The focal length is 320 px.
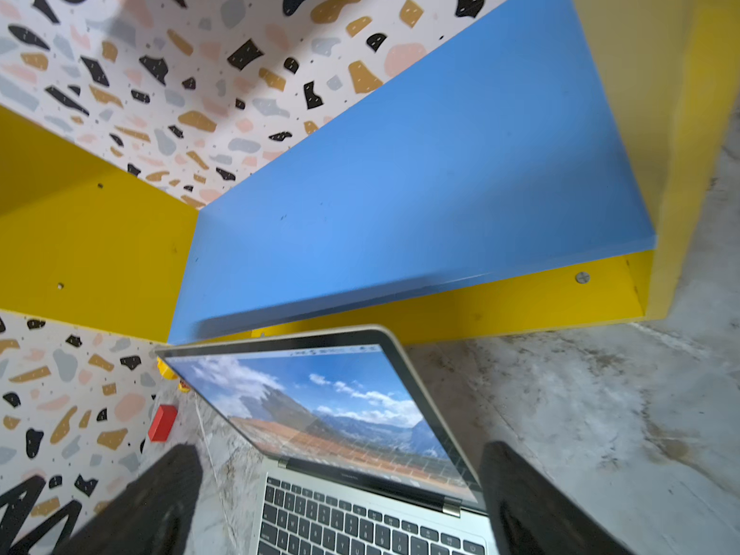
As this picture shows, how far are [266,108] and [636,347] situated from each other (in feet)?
1.752

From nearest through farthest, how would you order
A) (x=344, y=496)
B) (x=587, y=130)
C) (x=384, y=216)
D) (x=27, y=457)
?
1. (x=587, y=130)
2. (x=384, y=216)
3. (x=344, y=496)
4. (x=27, y=457)

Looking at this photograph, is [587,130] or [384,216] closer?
[587,130]

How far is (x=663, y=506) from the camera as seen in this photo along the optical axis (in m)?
0.227

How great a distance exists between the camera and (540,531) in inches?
2.90

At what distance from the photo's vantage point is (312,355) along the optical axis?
0.696 ft

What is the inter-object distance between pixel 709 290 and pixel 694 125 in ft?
0.694

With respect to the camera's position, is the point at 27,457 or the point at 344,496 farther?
the point at 27,457

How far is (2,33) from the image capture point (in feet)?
1.289

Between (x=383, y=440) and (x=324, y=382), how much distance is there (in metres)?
0.070

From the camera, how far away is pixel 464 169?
22.4 centimetres

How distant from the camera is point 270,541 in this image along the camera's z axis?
38.2 cm

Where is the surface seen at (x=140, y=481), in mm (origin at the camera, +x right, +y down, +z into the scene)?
(-56, 46, 72)

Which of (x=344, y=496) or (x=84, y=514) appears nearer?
(x=344, y=496)

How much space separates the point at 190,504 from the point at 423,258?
0.577ft

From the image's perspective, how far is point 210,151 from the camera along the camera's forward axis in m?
0.581

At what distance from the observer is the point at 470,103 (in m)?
0.238

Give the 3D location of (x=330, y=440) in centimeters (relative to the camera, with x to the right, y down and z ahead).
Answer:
(-3.9, 14.2, 29.6)

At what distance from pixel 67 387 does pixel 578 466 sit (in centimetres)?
85.4

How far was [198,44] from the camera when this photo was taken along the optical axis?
16.22 inches

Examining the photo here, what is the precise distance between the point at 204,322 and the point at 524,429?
1.134 feet

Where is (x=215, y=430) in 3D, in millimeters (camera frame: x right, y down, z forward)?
(-265, 242, 521)

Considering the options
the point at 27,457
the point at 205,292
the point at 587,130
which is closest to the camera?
the point at 587,130
